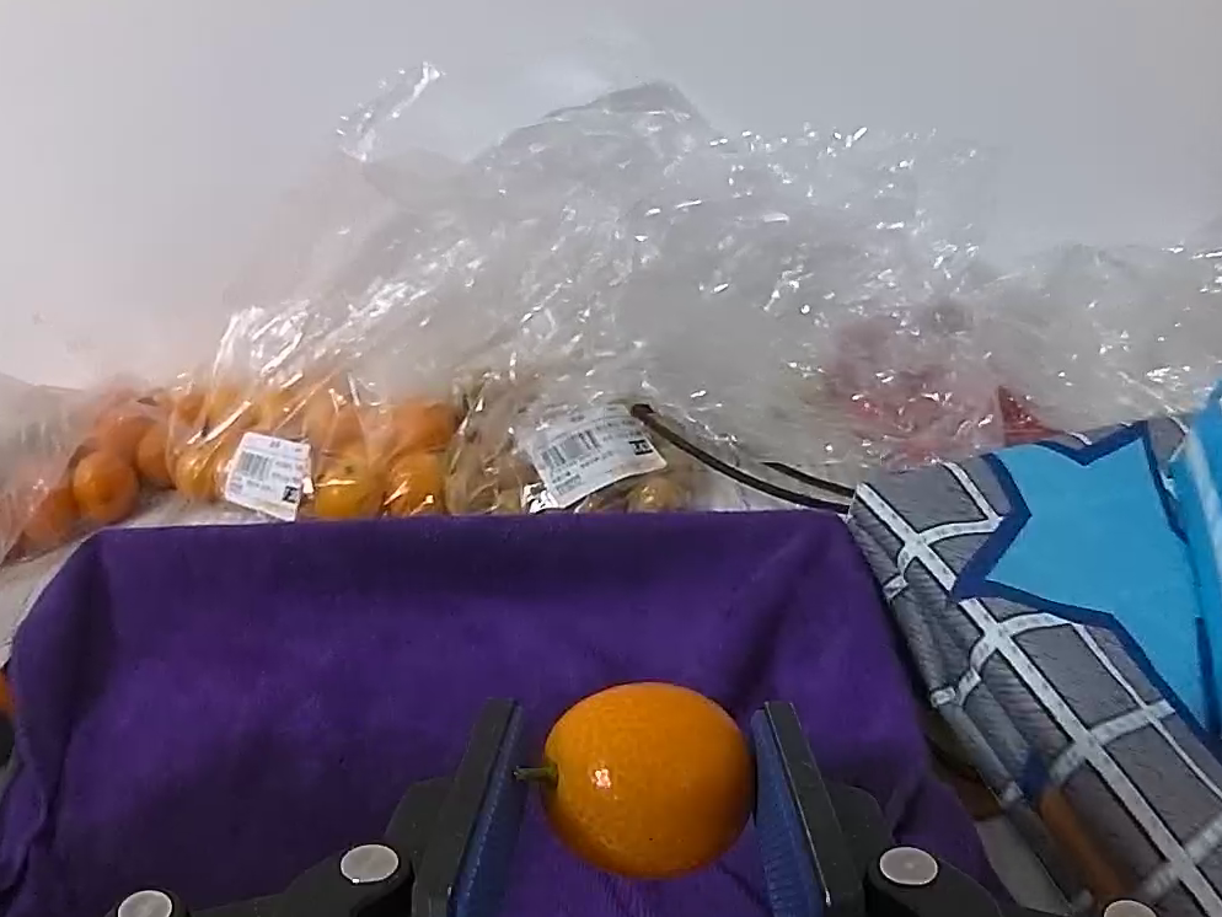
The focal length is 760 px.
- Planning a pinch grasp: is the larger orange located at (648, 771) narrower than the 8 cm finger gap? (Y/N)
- Y
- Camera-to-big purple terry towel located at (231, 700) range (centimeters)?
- ~25.0 cm
